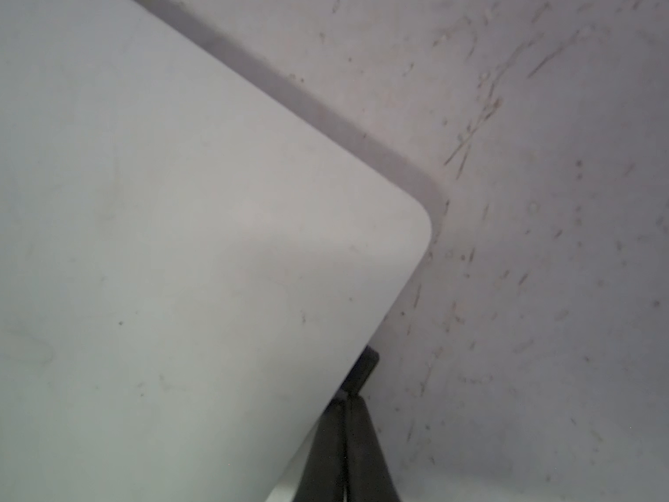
So how far away from us is the tiny black wireless mouse receiver seen at (366, 367) in this picture? Use a full sentence.
Judging by eye, the tiny black wireless mouse receiver seen at (366, 367) is 95mm from the camera.
Depth estimate for the surface at (170, 196), please. Use a full sentence.
The estimated depth of the surface at (170, 196) from the camera is 86mm.
The surface at (96, 381) — depth? Use a full sentence.
The camera sees the surface at (96, 381) at a depth of 91mm.
What is the distance between the tiny black wireless mouse receiver seen at (366, 367) and the surface at (576, 8), measured point to point? Use a full sentence.
A string stretched from the tiny black wireless mouse receiver seen at (366, 367) to the surface at (576, 8) would measure 122mm.
Need depth of the surface at (576, 8) from the camera. Use a full sentence.
The surface at (576, 8) has a depth from the camera of 87mm.
Determine whether the surface at (518, 485) is positioned at a distance of less than 200mm from the camera.
yes
What distance is the surface at (38, 361) from the camera at? Use a full sentence.
The distance from the camera to the surface at (38, 361) comes out to 93mm.
